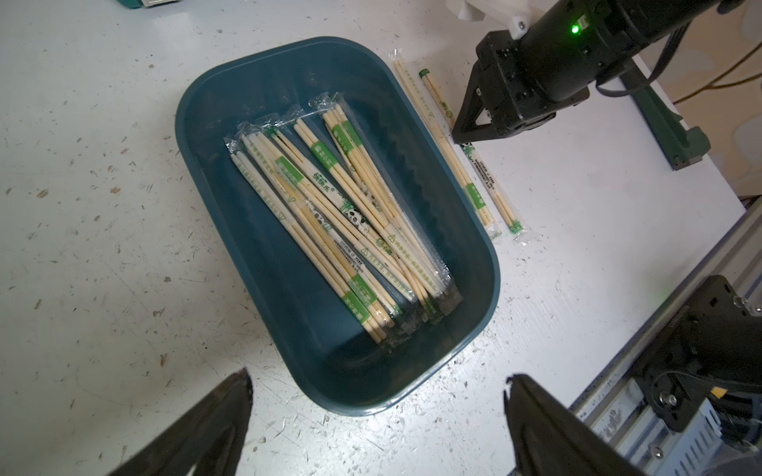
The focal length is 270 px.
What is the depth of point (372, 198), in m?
0.252
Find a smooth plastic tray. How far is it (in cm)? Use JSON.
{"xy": [353, 379], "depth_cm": 20.3}
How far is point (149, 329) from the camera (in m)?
0.198
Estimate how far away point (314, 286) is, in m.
0.229
